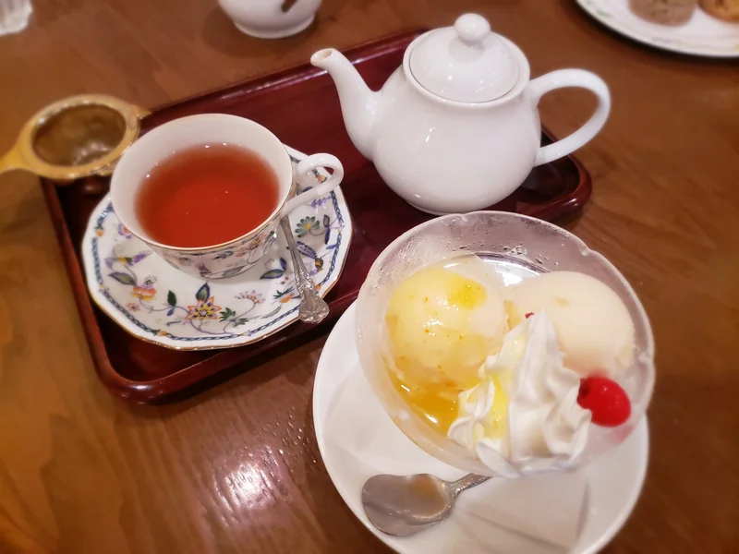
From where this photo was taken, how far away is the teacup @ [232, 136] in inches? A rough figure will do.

I'd say 16 in.

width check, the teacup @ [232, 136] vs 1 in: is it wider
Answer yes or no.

Yes

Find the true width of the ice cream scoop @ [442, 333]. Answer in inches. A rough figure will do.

Maybe 2 in.

